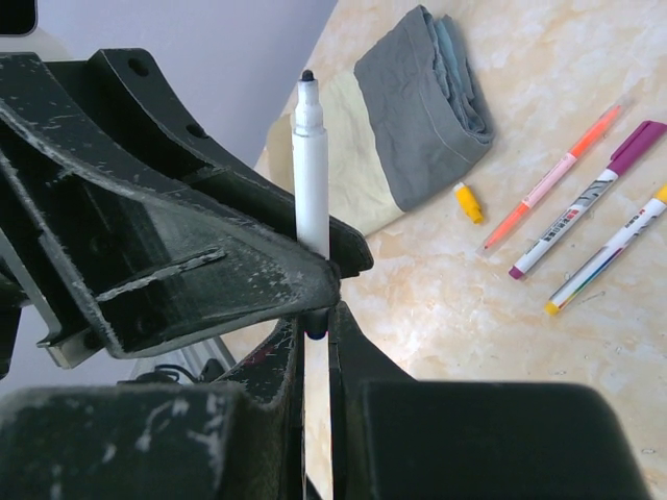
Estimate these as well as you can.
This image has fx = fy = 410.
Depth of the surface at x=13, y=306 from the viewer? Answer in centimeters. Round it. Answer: Roughly 20cm.
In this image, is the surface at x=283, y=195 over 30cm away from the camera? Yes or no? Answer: No
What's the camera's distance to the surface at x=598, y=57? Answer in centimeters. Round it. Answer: Estimated at 32cm.
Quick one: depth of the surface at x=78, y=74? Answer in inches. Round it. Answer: Its depth is about 5in.
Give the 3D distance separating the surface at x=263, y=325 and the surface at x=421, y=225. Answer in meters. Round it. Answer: Estimated: 0.25m.
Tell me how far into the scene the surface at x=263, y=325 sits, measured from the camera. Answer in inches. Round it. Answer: I'd say 21in.
